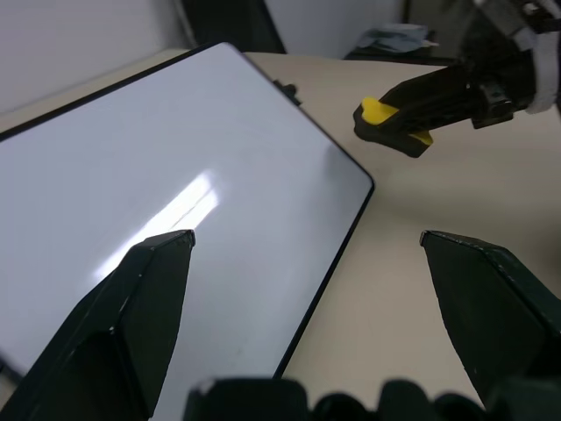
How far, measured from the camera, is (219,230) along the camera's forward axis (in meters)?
0.22

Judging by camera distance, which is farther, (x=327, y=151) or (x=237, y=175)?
(x=327, y=151)

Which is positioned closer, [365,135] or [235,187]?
[235,187]

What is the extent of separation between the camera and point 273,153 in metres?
0.28

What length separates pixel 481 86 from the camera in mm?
235

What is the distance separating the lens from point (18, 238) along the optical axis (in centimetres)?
16.5

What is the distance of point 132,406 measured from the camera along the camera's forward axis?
0.219 ft

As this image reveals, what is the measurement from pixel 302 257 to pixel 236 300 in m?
0.06

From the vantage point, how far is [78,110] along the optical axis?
0.696 ft

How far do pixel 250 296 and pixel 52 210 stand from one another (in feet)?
0.39

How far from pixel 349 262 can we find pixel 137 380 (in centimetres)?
22.0

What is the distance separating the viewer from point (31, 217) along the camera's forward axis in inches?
6.76

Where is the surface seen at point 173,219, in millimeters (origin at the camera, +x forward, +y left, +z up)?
(210, 64, -4)

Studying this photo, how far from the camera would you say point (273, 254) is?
0.23m

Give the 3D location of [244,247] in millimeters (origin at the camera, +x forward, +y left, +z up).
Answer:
(226, 24, -23)

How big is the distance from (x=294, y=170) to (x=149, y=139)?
113 millimetres

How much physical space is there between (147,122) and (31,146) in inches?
2.76

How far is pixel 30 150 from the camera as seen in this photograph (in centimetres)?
18.7

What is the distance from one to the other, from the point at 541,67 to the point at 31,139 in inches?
11.99

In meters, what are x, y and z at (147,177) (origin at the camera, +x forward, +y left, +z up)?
(0.214, 0.082, 0.022)

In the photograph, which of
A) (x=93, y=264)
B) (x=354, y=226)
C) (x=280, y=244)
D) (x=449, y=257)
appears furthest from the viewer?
(x=354, y=226)

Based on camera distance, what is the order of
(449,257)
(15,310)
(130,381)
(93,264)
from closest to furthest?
(130,381), (449,257), (15,310), (93,264)
